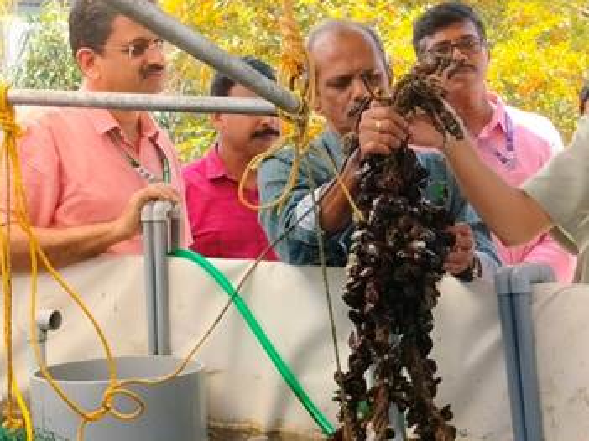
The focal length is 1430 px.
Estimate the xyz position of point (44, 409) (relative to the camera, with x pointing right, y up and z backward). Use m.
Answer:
(-0.72, -0.54, -4.14)

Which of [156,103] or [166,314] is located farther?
[166,314]

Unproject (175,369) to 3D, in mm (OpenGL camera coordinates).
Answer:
(-367, -461, -4445)

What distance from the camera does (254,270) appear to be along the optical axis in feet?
15.1

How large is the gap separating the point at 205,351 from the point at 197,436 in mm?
498

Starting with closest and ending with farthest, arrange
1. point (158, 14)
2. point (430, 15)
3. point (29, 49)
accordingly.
point (158, 14)
point (430, 15)
point (29, 49)

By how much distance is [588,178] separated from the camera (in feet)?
14.5

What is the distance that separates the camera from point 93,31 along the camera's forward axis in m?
5.17

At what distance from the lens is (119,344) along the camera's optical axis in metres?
4.85

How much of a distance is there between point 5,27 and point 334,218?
2073cm

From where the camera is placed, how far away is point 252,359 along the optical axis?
464cm

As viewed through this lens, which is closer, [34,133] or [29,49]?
[34,133]

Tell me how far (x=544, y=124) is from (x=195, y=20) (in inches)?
336

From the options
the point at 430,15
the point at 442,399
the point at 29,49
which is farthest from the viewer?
the point at 29,49

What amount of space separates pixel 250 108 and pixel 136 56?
1.82 meters

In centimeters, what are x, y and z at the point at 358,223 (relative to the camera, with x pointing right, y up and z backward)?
(15, -1, -334)

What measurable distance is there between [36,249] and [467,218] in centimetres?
150

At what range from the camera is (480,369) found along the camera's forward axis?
4119 mm

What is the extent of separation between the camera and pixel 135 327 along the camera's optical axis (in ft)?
15.9

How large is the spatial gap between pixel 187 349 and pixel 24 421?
4.04 ft

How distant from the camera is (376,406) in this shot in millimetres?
3259

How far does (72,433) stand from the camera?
4095 millimetres

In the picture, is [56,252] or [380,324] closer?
[380,324]
